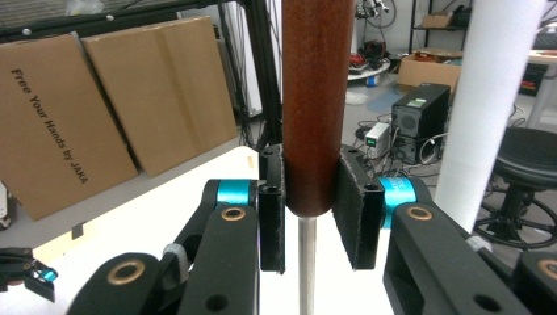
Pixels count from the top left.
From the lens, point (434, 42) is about 2918 mm away.
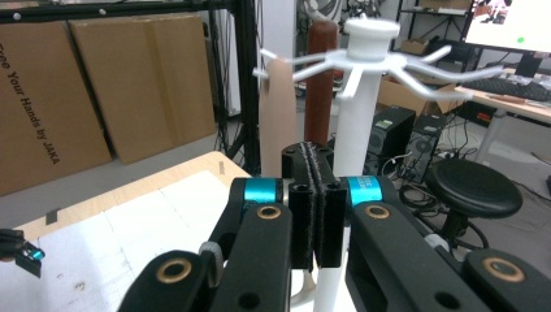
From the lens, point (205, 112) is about 2203 mm away.
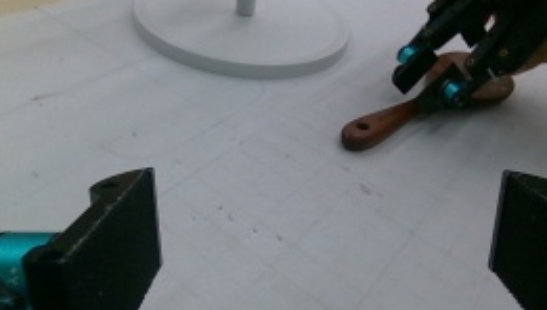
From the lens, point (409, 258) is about 256 mm away.
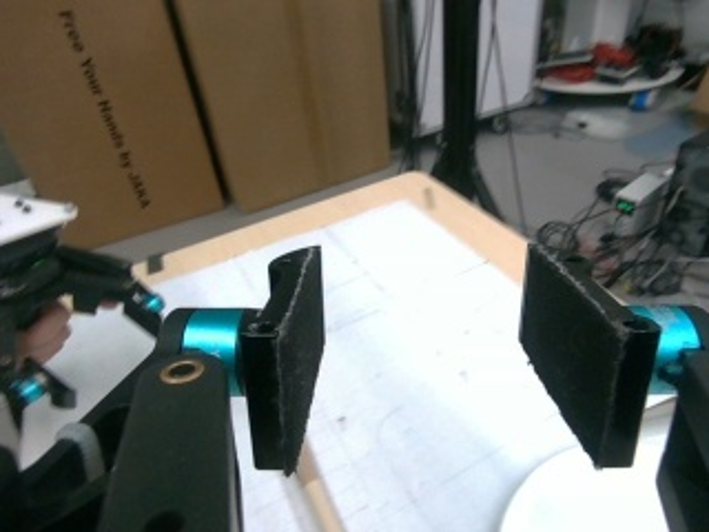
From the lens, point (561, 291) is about 84 mm away.
